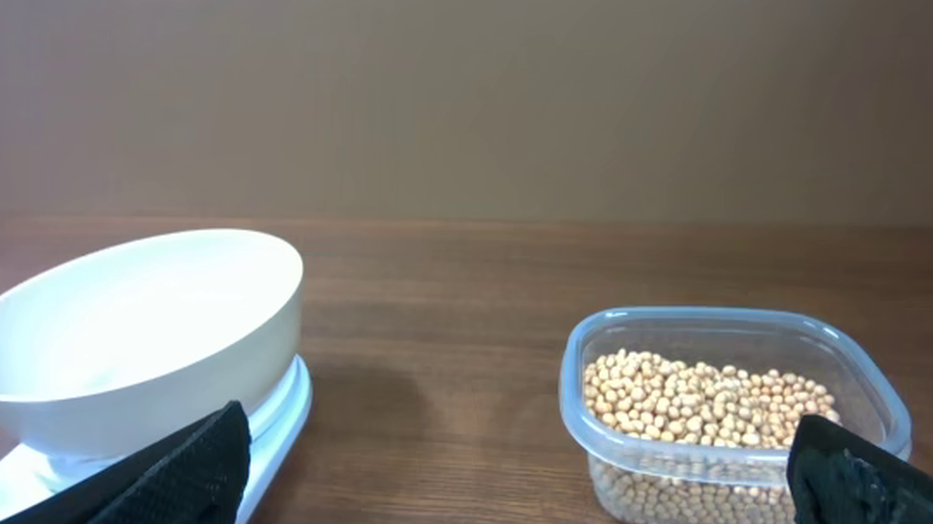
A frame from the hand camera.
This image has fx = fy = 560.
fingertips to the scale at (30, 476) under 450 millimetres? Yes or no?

yes

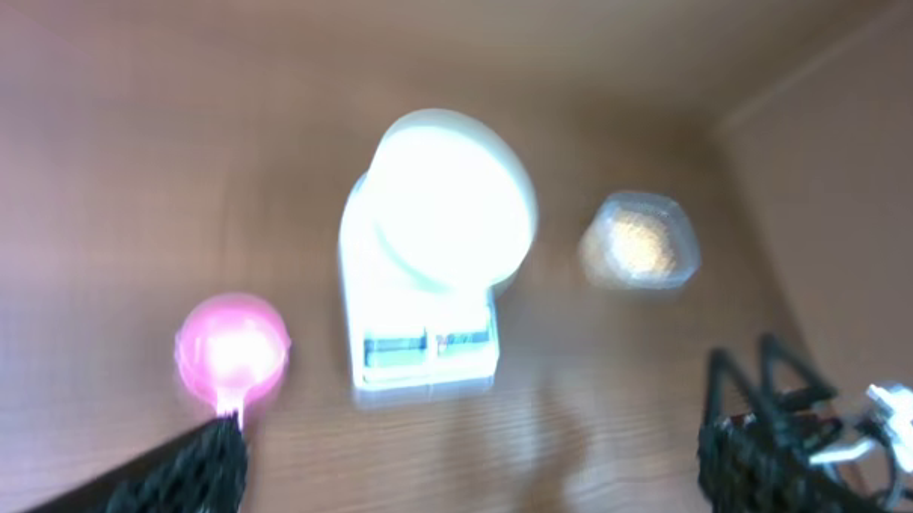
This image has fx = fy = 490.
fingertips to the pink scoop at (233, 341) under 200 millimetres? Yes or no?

no

